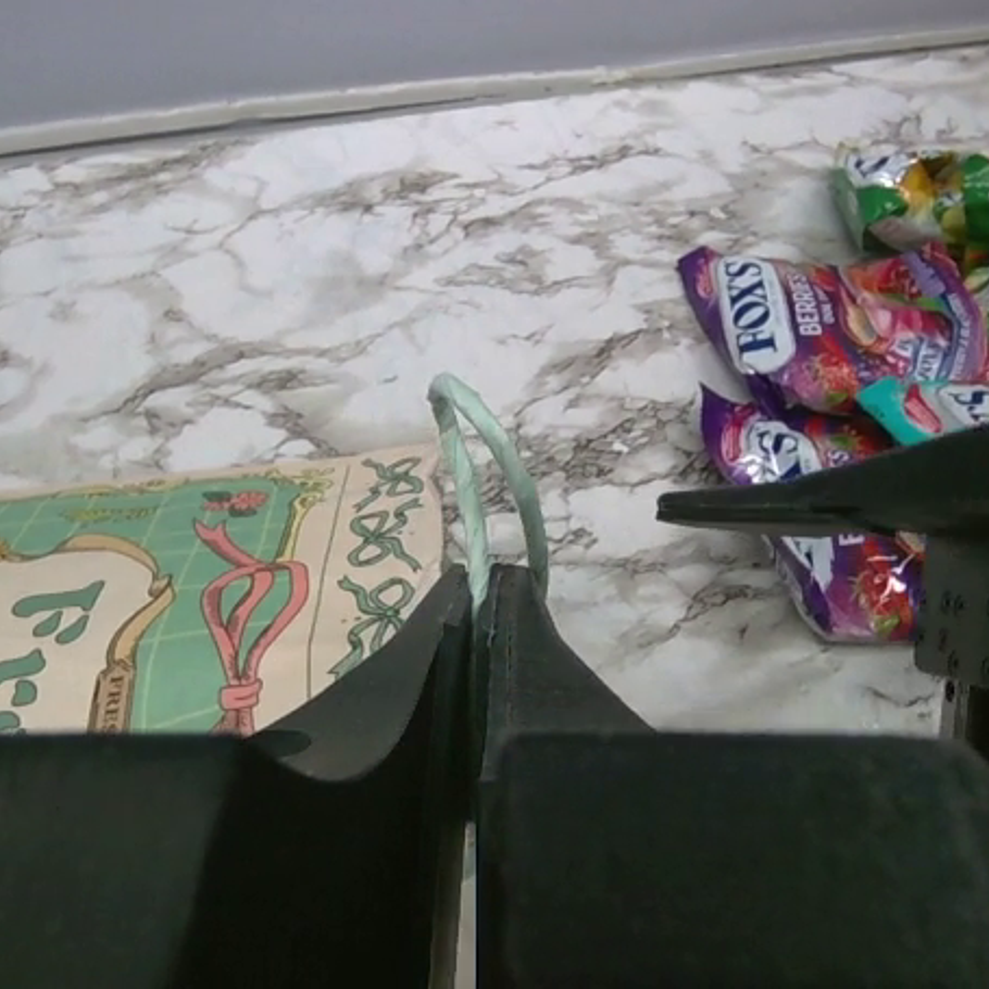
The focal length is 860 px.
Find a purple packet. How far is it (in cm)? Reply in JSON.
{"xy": [809, 331], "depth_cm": 43.6}
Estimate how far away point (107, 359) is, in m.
0.450
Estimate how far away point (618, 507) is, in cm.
41.9
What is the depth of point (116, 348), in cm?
45.5
